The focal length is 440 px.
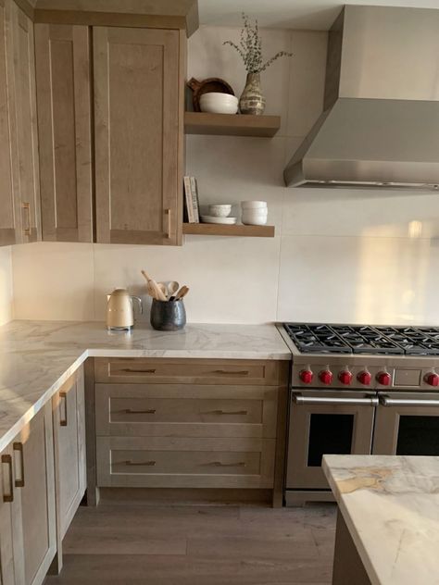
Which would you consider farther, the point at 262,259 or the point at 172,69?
the point at 262,259

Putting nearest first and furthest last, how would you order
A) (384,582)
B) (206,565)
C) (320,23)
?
(384,582)
(206,565)
(320,23)

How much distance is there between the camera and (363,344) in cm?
225

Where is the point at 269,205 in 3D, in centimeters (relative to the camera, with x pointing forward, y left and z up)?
(256, -29, 51)

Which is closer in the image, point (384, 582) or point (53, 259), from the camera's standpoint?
point (384, 582)

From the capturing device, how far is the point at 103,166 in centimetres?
216

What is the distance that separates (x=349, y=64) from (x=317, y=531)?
231 cm

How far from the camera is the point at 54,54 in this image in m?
2.08

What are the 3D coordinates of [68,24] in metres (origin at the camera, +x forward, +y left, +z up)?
(2.05, 0.71, 1.26)

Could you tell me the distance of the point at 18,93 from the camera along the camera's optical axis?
195cm

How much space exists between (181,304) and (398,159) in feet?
4.30

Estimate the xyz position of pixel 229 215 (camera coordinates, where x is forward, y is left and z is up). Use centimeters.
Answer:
(248, -6, 44)

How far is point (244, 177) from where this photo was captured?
8.27 feet

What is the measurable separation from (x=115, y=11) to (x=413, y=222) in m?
1.94

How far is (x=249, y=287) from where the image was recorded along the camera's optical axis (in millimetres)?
2629

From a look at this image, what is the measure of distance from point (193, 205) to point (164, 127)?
1.34 ft

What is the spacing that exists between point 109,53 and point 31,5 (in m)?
0.39

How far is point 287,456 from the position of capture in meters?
2.21

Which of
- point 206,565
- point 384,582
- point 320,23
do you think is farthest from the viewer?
point 320,23

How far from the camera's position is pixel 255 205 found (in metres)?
2.31

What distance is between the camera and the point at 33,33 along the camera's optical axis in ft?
6.75

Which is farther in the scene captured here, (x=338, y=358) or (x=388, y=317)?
(x=388, y=317)

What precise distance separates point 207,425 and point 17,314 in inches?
52.9
